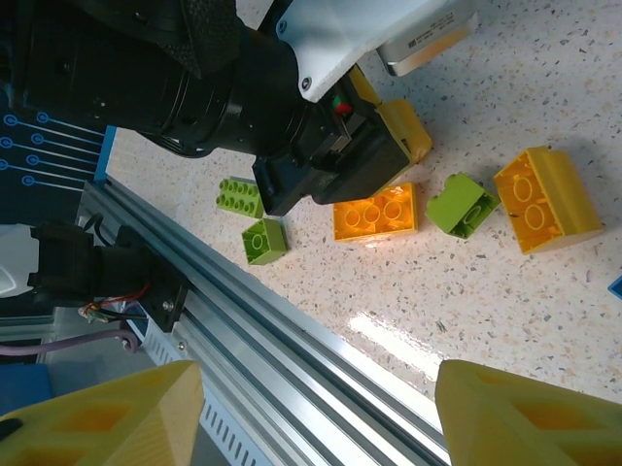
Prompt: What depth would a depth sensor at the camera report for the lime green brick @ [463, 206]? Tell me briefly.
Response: The z-distance from the camera to the lime green brick @ [463, 206] is 21.0 centimeters.

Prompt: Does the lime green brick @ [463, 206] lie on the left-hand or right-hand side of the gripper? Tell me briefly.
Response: Relative to the end effector, the lime green brick @ [463, 206] falls on the right.

